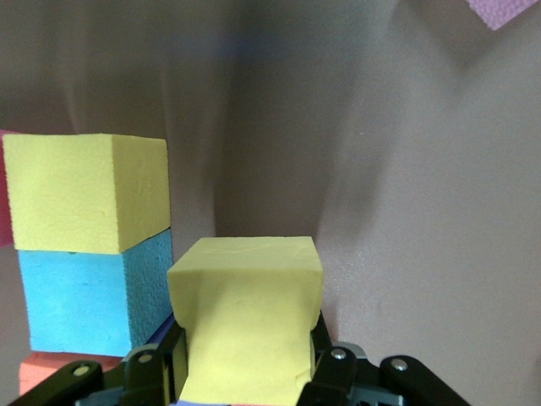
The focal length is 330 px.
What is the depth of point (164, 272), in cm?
21.1
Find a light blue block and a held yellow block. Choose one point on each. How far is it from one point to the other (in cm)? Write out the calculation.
Light blue block: at (84, 300), depth ≈ 17.1 cm
Held yellow block: at (244, 318), depth ≈ 13.2 cm
Difference in the image plane ≈ 8.8 cm
Depth difference = 17.1 - 13.2 = 3.9 cm
Straight-line distance = sqrt(difference in the image plane^2 + depth difference^2) = sqrt(8.8^2 + 3.9^2) = 9.6 cm
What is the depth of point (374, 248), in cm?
20.7
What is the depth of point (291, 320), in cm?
13.1
